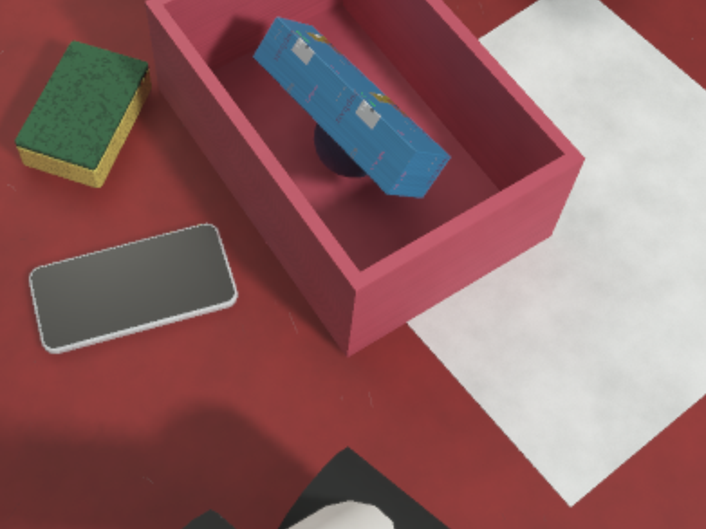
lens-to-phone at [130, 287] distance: 88 cm
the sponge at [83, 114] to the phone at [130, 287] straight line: 16 cm
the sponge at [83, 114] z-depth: 92 cm
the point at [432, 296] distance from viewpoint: 88 cm
